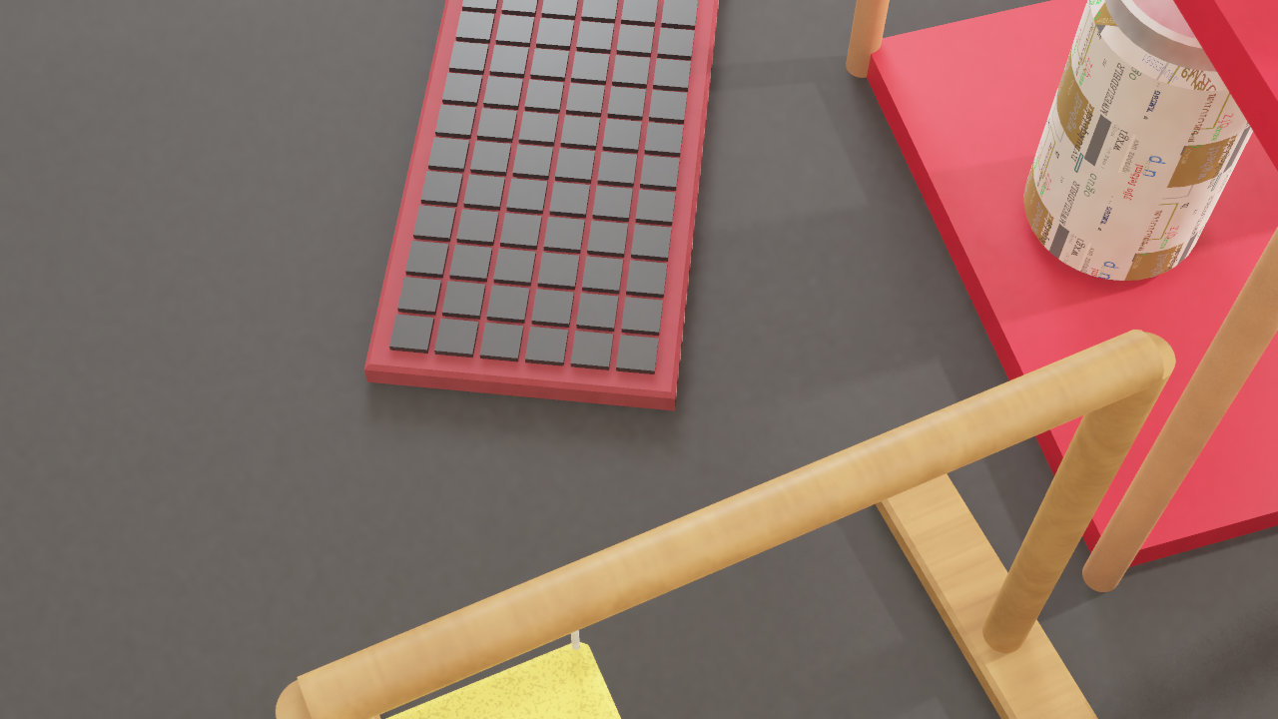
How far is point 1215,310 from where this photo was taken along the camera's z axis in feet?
2.312

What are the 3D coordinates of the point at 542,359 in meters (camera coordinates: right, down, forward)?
(-0.040, 0.000, 0.691)

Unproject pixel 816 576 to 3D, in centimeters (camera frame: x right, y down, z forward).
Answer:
(7.0, 8.6, 65.9)

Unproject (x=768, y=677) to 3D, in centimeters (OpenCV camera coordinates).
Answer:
(4.9, 12.2, 63.8)

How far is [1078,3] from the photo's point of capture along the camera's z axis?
0.794 m

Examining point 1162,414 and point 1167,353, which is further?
point 1162,414

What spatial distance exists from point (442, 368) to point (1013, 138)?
0.911ft

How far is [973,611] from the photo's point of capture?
0.639 meters

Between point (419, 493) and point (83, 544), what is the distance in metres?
0.135

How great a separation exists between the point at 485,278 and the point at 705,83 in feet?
0.481

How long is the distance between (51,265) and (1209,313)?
501 mm

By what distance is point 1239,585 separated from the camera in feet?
2.159

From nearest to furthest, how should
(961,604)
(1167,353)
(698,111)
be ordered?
1. (1167,353)
2. (961,604)
3. (698,111)

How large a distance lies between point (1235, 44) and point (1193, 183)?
0.607ft

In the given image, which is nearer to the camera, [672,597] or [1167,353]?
[1167,353]

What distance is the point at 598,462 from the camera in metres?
0.685

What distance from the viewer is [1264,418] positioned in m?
0.678

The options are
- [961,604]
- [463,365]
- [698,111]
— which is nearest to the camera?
[961,604]

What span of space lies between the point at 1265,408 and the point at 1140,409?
24.0 centimetres

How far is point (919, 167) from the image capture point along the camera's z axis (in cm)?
75.1

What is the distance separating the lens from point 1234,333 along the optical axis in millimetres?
497

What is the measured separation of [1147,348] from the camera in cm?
45.2

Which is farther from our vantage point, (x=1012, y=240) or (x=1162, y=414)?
(x=1012, y=240)
